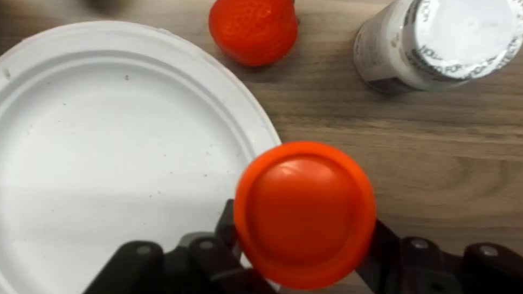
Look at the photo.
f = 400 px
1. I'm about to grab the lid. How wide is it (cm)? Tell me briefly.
Looks like 5 cm.
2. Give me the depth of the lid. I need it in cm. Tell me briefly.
Close to 15 cm.
